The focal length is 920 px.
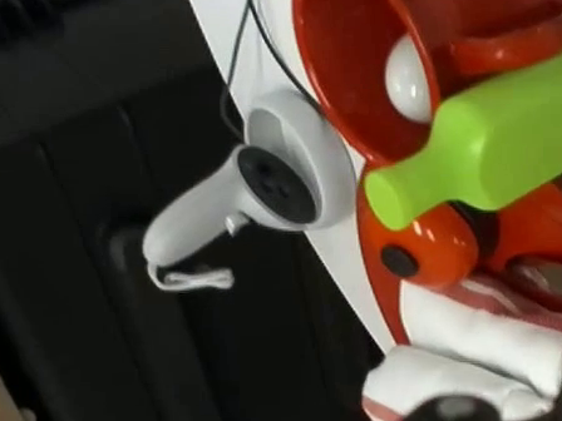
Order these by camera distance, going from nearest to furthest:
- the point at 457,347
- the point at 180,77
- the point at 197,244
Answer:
the point at 457,347
the point at 197,244
the point at 180,77

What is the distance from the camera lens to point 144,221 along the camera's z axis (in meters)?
1.007

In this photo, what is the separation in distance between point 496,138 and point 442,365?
209 millimetres

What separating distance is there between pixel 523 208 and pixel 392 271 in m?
0.100

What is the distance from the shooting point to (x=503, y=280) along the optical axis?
489 millimetres

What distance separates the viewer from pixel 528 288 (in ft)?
1.534

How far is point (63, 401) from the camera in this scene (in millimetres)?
1033

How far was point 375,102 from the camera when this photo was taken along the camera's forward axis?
412 mm

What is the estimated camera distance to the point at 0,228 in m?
0.927

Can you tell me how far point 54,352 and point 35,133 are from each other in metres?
0.234

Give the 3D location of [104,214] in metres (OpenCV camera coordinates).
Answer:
(-0.170, 0.006, 0.980)

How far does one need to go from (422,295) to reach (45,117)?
52.0cm

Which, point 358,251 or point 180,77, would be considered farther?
point 180,77

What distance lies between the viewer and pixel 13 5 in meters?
1.095

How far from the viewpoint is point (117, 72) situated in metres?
0.983

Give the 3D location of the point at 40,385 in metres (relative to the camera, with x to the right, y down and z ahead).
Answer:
(-0.240, 0.182, 1.017)

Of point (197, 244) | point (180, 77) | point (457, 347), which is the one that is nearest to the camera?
point (457, 347)

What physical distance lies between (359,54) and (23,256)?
0.617 m

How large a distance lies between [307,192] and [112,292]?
0.447m

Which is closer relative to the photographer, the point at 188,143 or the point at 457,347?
the point at 457,347

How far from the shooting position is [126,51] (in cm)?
101.1

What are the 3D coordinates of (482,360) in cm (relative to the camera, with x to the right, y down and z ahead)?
(10.5, 7.9, 47.5)
